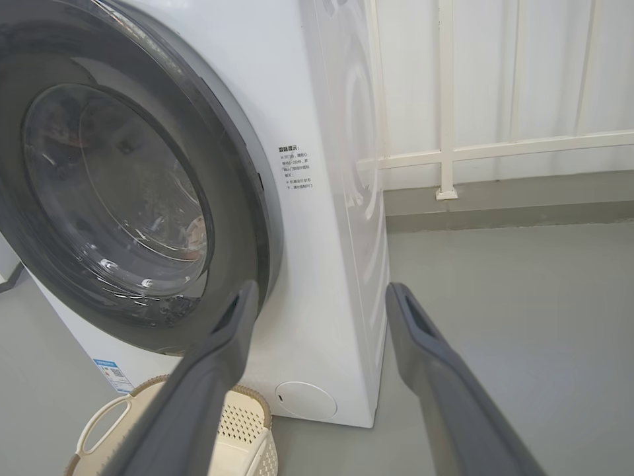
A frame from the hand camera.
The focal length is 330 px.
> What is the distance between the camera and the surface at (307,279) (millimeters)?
395 millimeters
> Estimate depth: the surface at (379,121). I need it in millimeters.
1038 millimeters
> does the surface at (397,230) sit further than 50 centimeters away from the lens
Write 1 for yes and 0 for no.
1
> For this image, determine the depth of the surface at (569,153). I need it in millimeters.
1045 millimeters
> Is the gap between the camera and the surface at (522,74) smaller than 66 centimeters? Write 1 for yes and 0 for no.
0
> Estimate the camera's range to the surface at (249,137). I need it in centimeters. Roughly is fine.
31 centimeters
